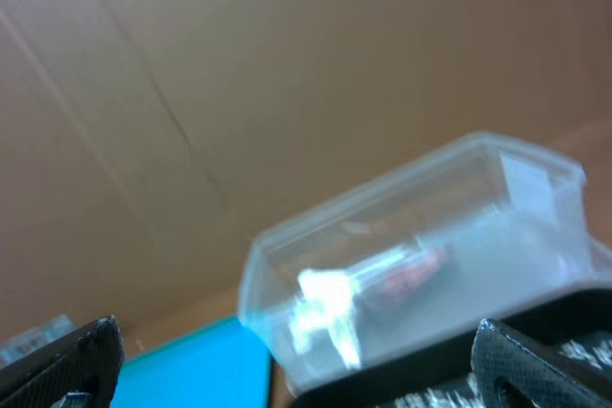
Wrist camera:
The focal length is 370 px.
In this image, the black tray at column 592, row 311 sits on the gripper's right.
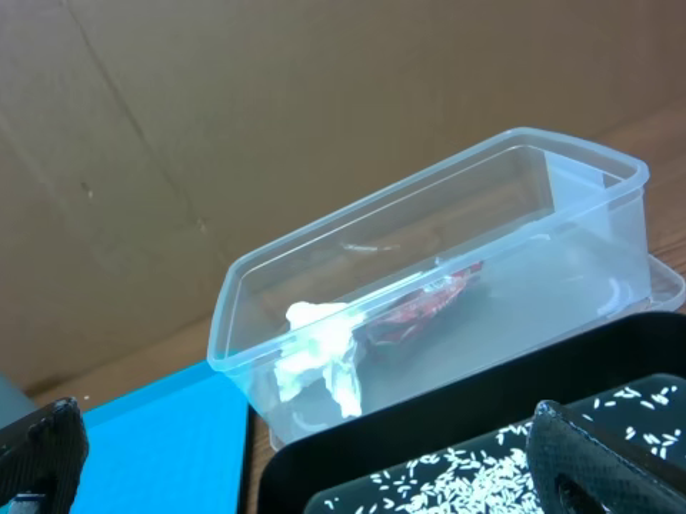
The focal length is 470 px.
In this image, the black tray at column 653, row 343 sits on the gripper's right.
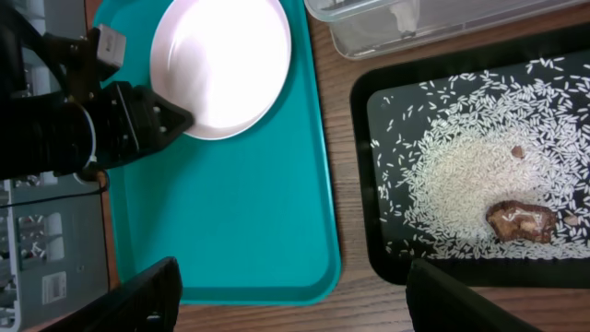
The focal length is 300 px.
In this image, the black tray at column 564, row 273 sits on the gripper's right.
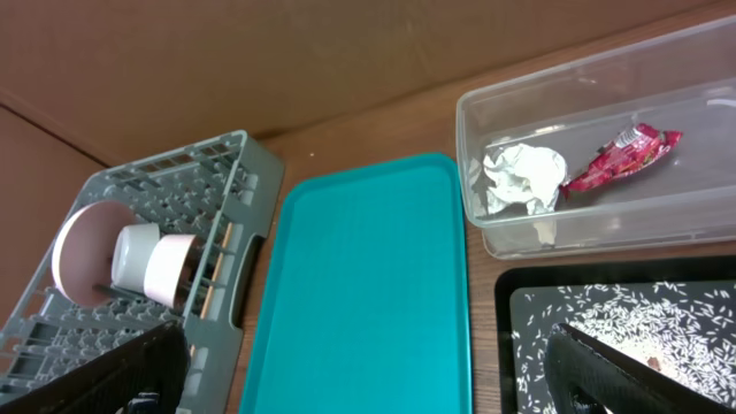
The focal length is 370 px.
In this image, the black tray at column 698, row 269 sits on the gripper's right.
